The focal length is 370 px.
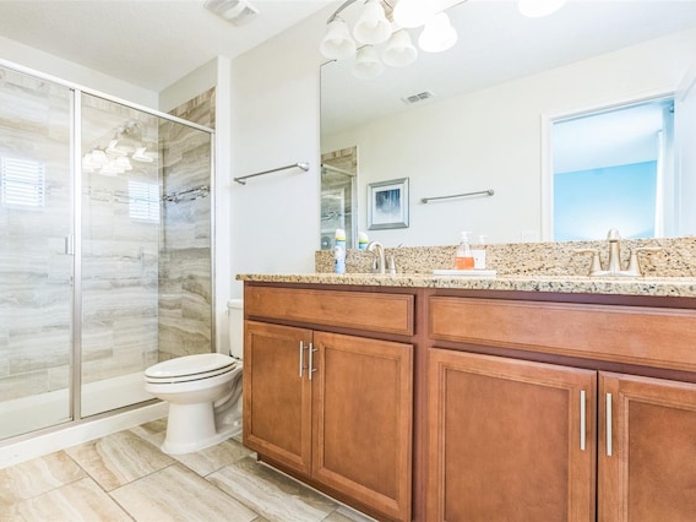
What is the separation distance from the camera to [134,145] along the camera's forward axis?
271 cm

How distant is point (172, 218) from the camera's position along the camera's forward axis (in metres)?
2.81

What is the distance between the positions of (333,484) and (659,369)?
3.37 feet

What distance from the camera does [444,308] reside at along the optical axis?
3.39 ft

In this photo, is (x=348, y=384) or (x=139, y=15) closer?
(x=348, y=384)

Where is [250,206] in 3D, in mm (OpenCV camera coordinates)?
(-648, -363, 2461)

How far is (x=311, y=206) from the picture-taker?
6.88ft

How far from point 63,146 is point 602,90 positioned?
114 inches

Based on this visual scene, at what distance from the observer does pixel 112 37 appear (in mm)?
2346

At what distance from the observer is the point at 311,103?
2106 mm

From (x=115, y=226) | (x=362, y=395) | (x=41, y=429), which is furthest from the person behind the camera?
(x=115, y=226)

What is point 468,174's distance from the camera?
5.23 feet

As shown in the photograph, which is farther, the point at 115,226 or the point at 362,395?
the point at 115,226

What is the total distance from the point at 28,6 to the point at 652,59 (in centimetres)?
303

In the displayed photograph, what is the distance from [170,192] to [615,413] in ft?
9.57

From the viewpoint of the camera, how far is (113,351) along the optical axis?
8.86ft

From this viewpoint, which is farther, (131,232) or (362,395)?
(131,232)

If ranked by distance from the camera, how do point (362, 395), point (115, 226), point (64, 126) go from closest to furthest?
point (362, 395)
point (64, 126)
point (115, 226)

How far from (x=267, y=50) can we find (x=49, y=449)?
250 centimetres

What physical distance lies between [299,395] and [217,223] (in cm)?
159

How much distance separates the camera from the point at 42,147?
2.38 m

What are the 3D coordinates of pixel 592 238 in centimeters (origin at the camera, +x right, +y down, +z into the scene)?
(87, -8, 128)

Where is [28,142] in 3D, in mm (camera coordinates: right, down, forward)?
(-2001, -742, 2345)
